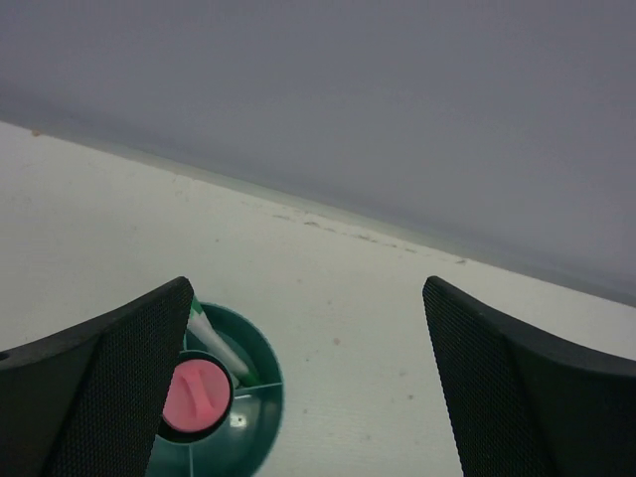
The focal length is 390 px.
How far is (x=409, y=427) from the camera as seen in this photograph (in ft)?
1.42

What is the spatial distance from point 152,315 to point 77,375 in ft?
0.12

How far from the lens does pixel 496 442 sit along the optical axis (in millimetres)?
95

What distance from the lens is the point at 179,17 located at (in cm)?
32.7

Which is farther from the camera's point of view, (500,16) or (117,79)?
(117,79)

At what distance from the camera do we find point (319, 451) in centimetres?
39.0

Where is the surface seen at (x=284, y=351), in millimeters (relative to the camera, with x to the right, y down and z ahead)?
(-43, 120, 423)

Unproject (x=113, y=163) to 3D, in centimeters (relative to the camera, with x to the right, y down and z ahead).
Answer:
(-24.5, -9.1, 44.7)

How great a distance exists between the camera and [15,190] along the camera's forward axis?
39.6cm

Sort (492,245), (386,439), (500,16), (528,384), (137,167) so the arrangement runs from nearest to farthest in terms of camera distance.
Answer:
(528,384) < (500,16) < (386,439) < (137,167) < (492,245)

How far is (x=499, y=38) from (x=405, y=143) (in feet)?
0.46

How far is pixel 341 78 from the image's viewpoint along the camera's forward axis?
0.36 m

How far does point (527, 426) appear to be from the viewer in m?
0.08

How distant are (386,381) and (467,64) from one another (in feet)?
1.12

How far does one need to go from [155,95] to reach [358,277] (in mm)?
312

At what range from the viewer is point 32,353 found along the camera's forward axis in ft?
0.25

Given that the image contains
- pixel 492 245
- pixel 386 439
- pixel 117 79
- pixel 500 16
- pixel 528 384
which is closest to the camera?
pixel 528 384

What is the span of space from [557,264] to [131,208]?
25.39 inches

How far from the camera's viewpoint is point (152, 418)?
0.382 feet

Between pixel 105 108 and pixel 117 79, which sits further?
pixel 105 108

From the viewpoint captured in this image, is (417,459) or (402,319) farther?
(402,319)

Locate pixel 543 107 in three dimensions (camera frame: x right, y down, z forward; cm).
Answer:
(21.1, -12.9, 37.0)
